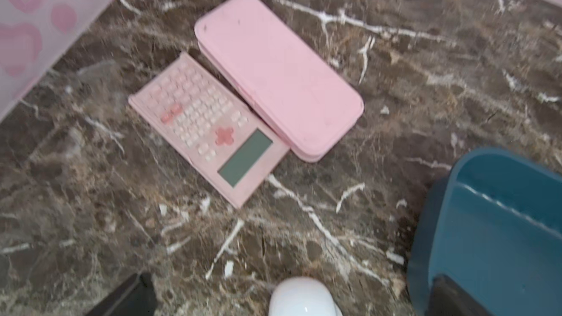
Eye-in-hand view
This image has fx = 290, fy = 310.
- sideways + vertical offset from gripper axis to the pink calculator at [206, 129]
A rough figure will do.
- 8 cm left, 5 cm down
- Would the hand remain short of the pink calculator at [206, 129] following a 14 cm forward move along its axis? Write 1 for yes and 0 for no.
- 1
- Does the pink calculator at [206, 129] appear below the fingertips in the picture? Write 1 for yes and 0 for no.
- 0
